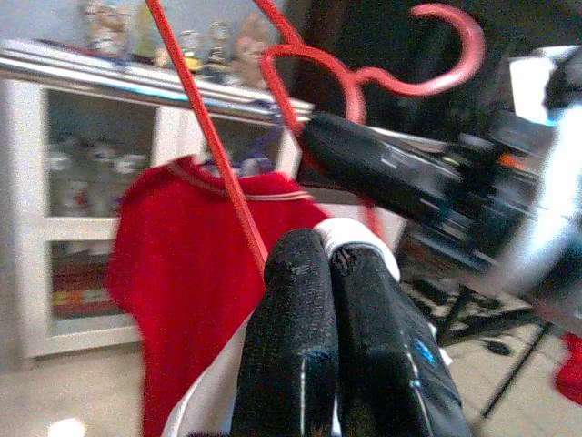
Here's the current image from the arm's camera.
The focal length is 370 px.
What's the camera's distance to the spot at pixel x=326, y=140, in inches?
approximately 5.8 inches
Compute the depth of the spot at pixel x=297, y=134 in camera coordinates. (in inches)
approximately 6.1 inches
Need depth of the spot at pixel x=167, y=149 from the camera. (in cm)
approximately 90.5 centimeters
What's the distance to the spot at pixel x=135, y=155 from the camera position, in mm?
approximately 921 millimeters
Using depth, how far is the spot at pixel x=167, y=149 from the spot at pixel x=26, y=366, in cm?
approximately 66.7 centimeters
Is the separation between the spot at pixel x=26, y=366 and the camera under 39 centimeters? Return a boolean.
false
